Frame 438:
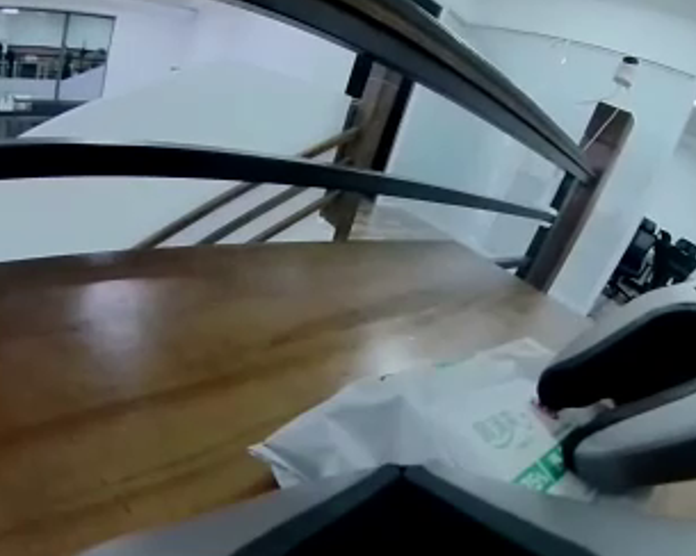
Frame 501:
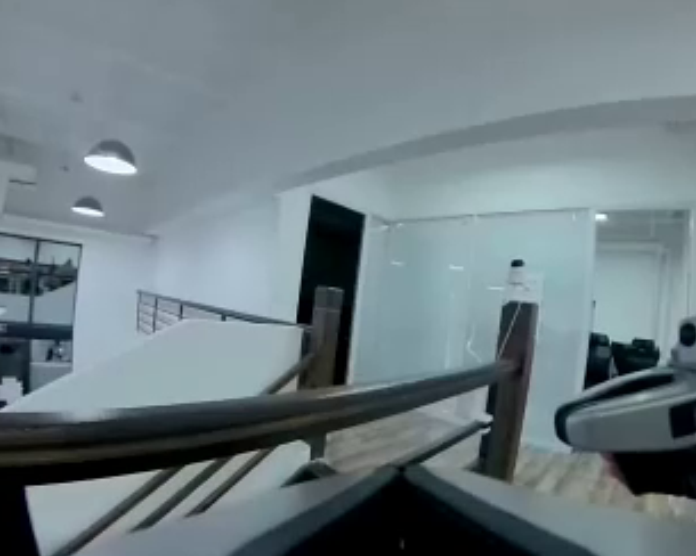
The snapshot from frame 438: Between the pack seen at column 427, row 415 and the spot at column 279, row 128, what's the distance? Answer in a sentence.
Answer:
The 3D distance between the pack seen at column 427, row 415 and the spot at column 279, row 128 comes to 1.99 m.
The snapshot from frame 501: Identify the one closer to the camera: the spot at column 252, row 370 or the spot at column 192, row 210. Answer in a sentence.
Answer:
Out of the spot at column 252, row 370 and the spot at column 192, row 210, closest to the camera is the spot at column 252, row 370.
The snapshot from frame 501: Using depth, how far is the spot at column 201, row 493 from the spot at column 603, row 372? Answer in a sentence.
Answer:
The spot at column 603, row 372 lies at a distance from the spot at column 201, row 493 of about 4.92 m.
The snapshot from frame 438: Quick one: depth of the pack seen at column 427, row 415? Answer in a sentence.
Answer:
The pack seen at column 427, row 415 sits 0.12 m from the camera.
